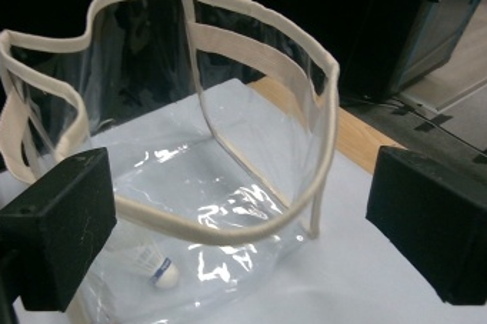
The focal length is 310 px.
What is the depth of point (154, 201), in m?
0.376
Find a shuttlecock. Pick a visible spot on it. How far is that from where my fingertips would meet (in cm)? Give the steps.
Where the fingertips would meet: at (243, 193), depth ≈ 11.2 cm
Shuttlecock: at (132, 244), depth ≈ 33.8 cm
Ahead = object depth − fingertip depth = 33.8 − 11.2 = 22.6 cm
Right of the fingertips ≈ -10.3 cm
Down from the fingertips ≈ 7.3 cm
Straight-line distance = √(ahead² + right² + down²) = √(22.6² + (-10.3)² + 7.3²) = 25.9 cm
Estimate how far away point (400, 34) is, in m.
1.267
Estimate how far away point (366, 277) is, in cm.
30.4
